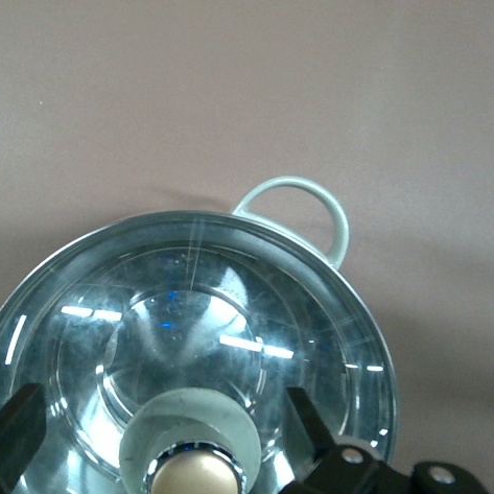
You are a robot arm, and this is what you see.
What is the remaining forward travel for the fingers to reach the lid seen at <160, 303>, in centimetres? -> about 12.3 cm
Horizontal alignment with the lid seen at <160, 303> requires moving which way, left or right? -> left
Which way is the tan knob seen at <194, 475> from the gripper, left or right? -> right
